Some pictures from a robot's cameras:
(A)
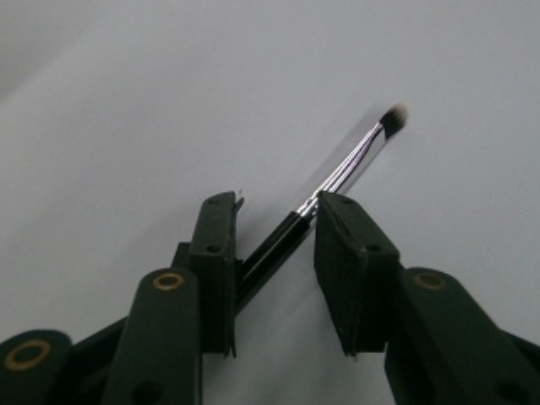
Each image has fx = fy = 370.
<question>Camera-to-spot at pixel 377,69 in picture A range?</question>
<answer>~137 mm.</answer>
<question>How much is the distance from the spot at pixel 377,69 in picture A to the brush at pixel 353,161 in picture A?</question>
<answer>~39 mm.</answer>
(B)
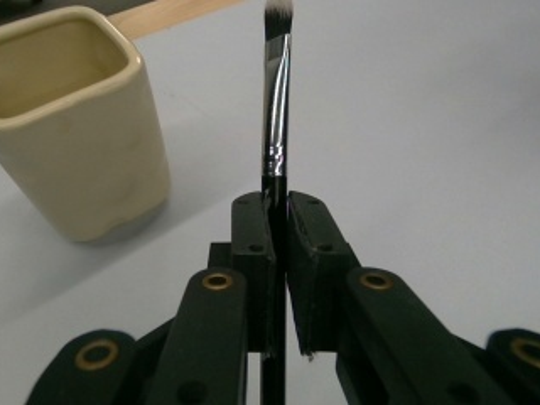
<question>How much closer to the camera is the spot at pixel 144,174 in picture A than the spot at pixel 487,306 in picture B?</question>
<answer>112 mm.</answer>
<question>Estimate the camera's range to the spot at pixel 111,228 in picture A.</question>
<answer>~111 mm.</answer>
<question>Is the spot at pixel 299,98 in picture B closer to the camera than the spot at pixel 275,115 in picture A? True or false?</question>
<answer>False.</answer>
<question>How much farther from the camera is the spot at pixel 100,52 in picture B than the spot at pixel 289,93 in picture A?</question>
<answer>78 mm.</answer>
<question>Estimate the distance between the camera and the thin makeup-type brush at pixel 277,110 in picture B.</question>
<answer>~97 mm.</answer>
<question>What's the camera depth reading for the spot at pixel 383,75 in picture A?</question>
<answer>~136 mm.</answer>
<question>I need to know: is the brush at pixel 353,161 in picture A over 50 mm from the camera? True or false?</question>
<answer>True.</answer>
